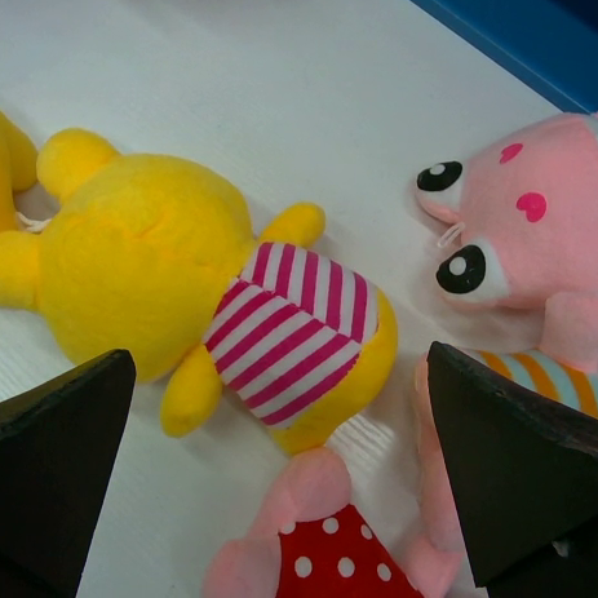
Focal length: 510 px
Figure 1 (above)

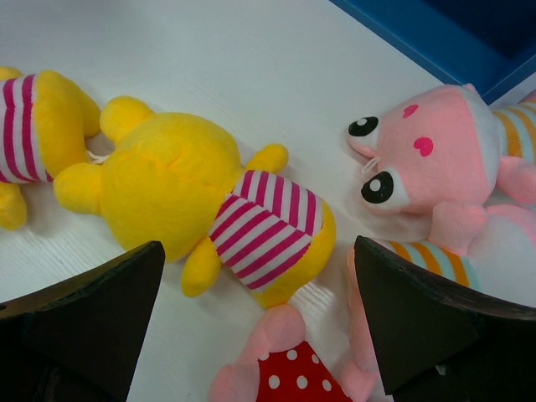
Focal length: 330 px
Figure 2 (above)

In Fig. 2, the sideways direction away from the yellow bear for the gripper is right.
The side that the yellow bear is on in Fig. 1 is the left.
